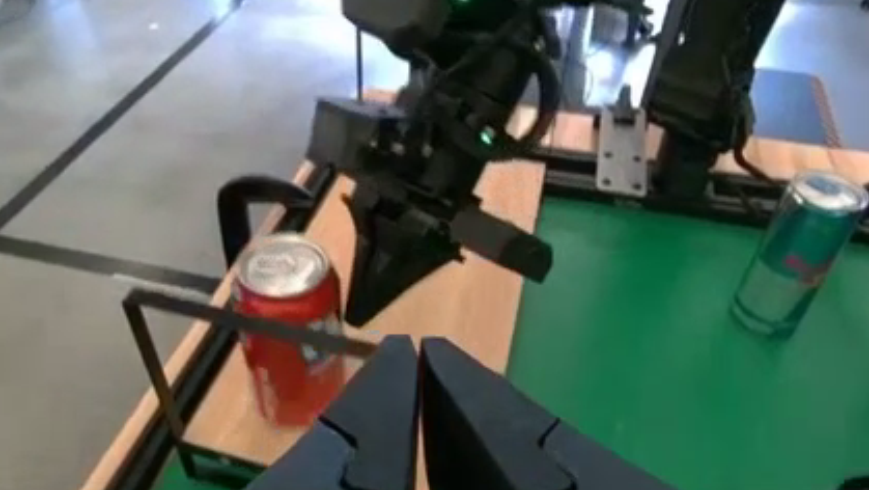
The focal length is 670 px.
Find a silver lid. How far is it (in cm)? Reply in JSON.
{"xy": [285, 264], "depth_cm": 39.8}
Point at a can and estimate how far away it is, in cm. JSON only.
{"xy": [824, 202], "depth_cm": 49.4}
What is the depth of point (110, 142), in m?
2.531
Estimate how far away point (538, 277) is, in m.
0.368
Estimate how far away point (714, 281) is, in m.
0.631
